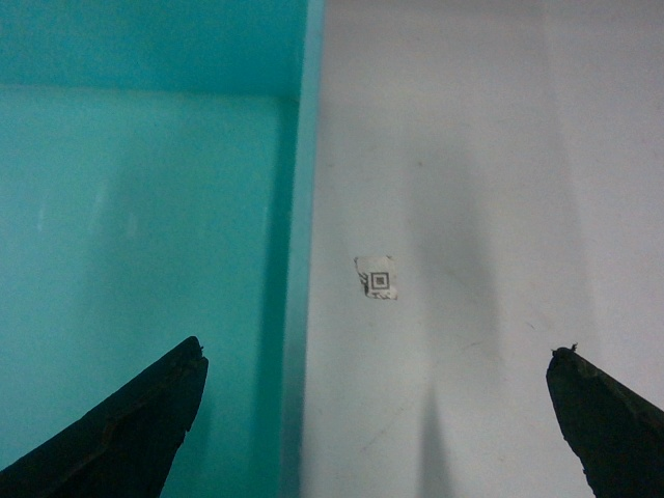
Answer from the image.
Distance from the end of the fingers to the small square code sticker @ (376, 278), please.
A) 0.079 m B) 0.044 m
A) 0.079 m
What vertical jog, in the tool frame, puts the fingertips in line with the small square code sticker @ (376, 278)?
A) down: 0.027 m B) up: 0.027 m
A) down: 0.027 m
